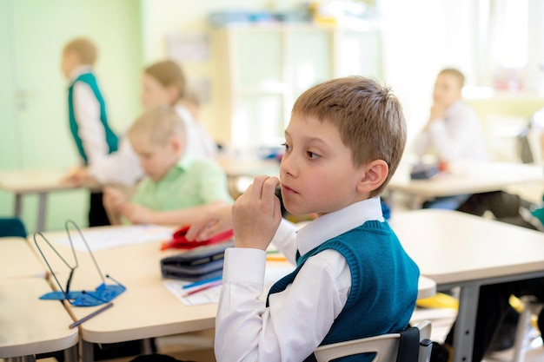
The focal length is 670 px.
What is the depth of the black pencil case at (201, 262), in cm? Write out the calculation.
Edge pixels: (160, 263), (233, 245)
Actual span across the line of sight: about 19.2 cm
Span in the image = sqrt((233 - 160)^2 + (263 - 245)^2) = 75 px
Distance = focal length * actual span / span in the image = 670 * 19.2 / 75 = 171.5 cm
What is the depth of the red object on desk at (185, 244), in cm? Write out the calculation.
Edge pixels: (163, 242), (230, 238)
Actual span across the line of sight: about 20.2 cm
Span in the image = sqrt((230 - 163)^2 + (242 - 238)^2) = 67 px
Distance = focal length * actual span / span in the image = 670 * 20.2 / 67 = 202.0 cm
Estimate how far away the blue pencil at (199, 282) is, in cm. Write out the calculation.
Edge pixels: (182, 287), (222, 277)
Actual span across the line of sight: about 10.3 cm
Span in the image = sqrt((222 - 182)^2 + (287 - 277)^2) = 41 px
Distance = focal length * actual span / span in the image = 670 * 10.3 / 41 = 168.3 cm
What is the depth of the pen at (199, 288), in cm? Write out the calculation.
Edge pixels: (181, 296), (221, 281)
Actual span across the line of sight: about 10.3 cm
Span in the image = sqrt((221 - 181)^2 + (296 - 281)^2) = 43 px
Distance = focal length * actual span / span in the image = 670 * 10.3 / 43 = 160.5 cm
